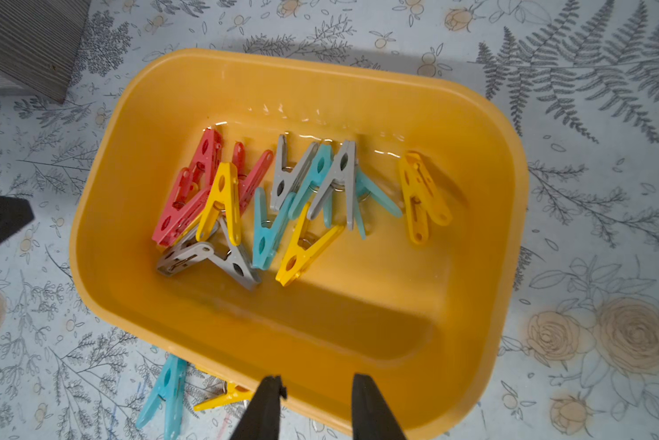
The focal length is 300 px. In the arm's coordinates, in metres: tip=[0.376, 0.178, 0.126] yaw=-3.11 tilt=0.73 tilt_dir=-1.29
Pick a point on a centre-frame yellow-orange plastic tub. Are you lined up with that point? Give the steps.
Centre-frame yellow-orange plastic tub: at (395, 309)
Spot straight below the gripper: (352, 346)
Error right in the image ≈ 0.029 m
Error up in the image ≈ 0.022 m
Image right, in the arm's axes = (cos(yaw), sin(yaw)) = (cos(-3.11), sin(-3.11)) = (-1.000, -0.032)
Image up, in the arm's axes = (-sin(yaw), cos(yaw)) = (0.032, -1.000)
Move = error right × image right + error up × image up = 0.029 × (-1.000, -0.032) + 0.022 × (0.032, -1.000) = (-0.028, -0.023) m
New position = tip + move = (0.376, 0.178) + (-0.028, -0.023) = (0.348, 0.155) m
Distance to move = √((-0.028)² + (-0.023)²) = 0.036 m
Lined up (within 0.02 m)? 0.036 ≥ 0.02, so no
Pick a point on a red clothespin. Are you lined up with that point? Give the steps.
Red clothespin: at (185, 205)
Spot straight below the gripper: (352, 346)
Error right in the image ≈ -0.121 m
Error up in the image ≈ 0.092 m
Image right, in the arm's axes = (cos(yaw), sin(yaw)) = (cos(-3.11), sin(-3.11)) = (-1.000, -0.032)
Image up, in the arm's axes = (-sin(yaw), cos(yaw)) = (0.032, -1.000)
Move = error right × image right + error up × image up = -0.121 × (-1.000, -0.032) + 0.092 × (0.032, -1.000) = (0.124, -0.088) m
New position = tip + move = (0.376, 0.178) + (0.124, -0.088) = (0.500, 0.090) m
Distance to move = √(0.124² + (-0.088)²) = 0.152 m
Lined up (within 0.02 m)? 0.152 ≥ 0.02, so no
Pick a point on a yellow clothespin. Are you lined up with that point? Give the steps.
Yellow clothespin: at (421, 195)
Spot straight below the gripper: (352, 346)
Error right in the image ≈ 0.048 m
Error up in the image ≈ 0.087 m
Image right, in the arm's axes = (cos(yaw), sin(yaw)) = (cos(-3.11), sin(-3.11)) = (-1.000, -0.032)
Image up, in the arm's axes = (-sin(yaw), cos(yaw)) = (0.032, -1.000)
Move = error right × image right + error up × image up = 0.048 × (-1.000, -0.032) + 0.087 × (0.032, -1.000) = (-0.045, -0.089) m
New position = tip + move = (0.376, 0.178) + (-0.045, -0.089) = (0.331, 0.089) m
Distance to move = √((-0.045)² + (-0.089)²) = 0.100 m
Lined up (within 0.02 m)? 0.100 ≥ 0.02, so no
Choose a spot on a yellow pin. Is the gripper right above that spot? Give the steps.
Yellow pin: at (224, 197)
Spot straight below the gripper: (352, 346)
Error right in the image ≈ -0.086 m
Error up in the image ≈ 0.094 m
Image right, in the arm's axes = (cos(yaw), sin(yaw)) = (cos(-3.11), sin(-3.11)) = (-1.000, -0.032)
Image up, in the arm's axes = (-sin(yaw), cos(yaw)) = (0.032, -1.000)
Move = error right × image right + error up × image up = -0.086 × (-1.000, -0.032) + 0.094 × (0.032, -1.000) = (0.089, -0.091) m
New position = tip + move = (0.376, 0.178) + (0.089, -0.091) = (0.465, 0.087) m
Distance to move = √(0.089² + (-0.091)²) = 0.127 m
Lined up (within 0.02 m)? 0.127 ≥ 0.02, so no
